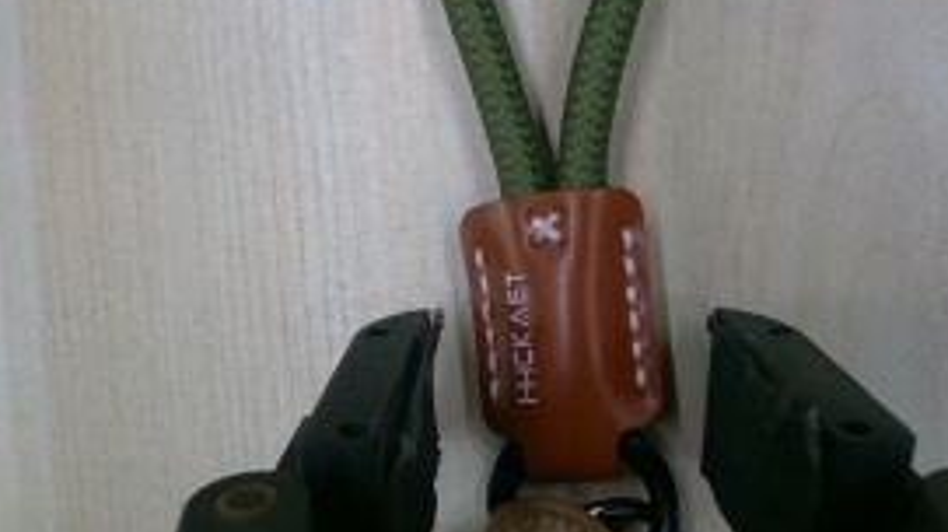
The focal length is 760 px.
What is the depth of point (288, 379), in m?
0.117
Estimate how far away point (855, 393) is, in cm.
7.5
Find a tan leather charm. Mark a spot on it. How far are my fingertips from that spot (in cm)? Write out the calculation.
Where the fingertips would meet: at (579, 365), depth ≈ 11.4 cm
Tan leather charm: at (554, 243), depth ≈ 9.9 cm
Ahead = object depth - fingertip depth = 9.9 - 11.4 = -1.5 cm
Right of the fingertips ≈ -0.4 cm
Down from the fingertips ≈ -1.7 cm
Distance = √(ahead² + right² + down²) = √((-1.5)² + (-0.4)² + (-1.7)²) = 2.3 cm
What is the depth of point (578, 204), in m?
0.099
